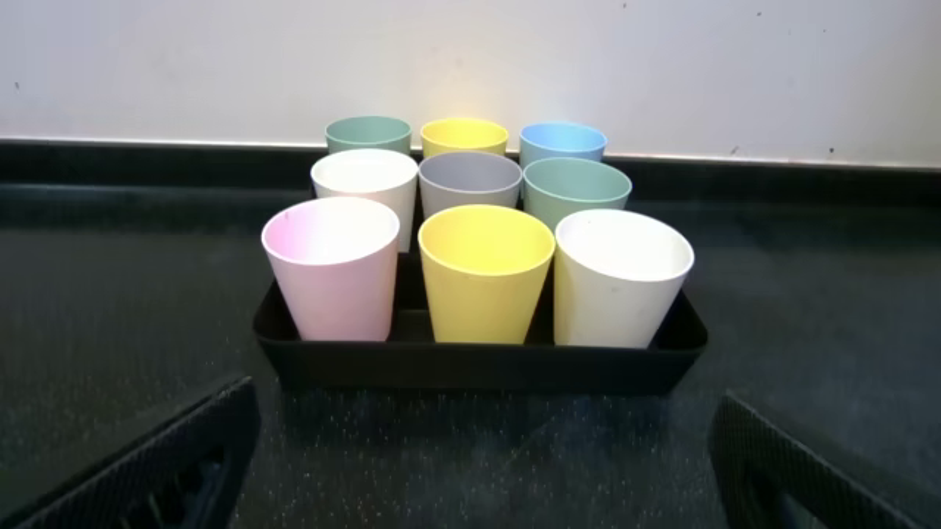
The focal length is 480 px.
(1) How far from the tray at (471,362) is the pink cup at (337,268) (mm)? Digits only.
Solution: 89
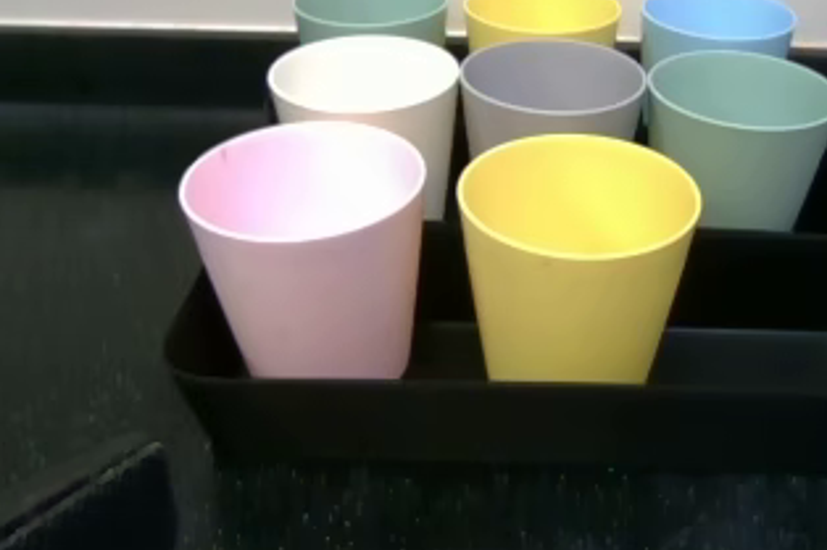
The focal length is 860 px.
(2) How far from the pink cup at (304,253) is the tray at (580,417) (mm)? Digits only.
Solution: 97
